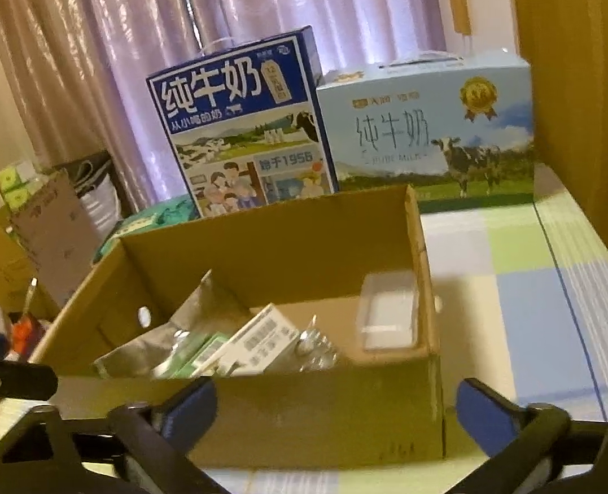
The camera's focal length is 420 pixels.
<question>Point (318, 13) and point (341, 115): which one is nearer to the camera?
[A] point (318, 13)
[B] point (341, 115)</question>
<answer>[B] point (341, 115)</answer>
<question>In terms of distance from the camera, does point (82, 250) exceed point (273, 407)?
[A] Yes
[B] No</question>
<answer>[A] Yes</answer>
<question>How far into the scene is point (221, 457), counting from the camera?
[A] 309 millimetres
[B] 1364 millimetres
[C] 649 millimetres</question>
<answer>[A] 309 millimetres</answer>
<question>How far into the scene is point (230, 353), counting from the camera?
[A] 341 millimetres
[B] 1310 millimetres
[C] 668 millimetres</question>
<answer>[A] 341 millimetres</answer>
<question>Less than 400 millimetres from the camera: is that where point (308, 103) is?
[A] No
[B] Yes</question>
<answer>[A] No</answer>
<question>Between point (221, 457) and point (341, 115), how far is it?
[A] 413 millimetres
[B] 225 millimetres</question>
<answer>[A] 413 millimetres</answer>
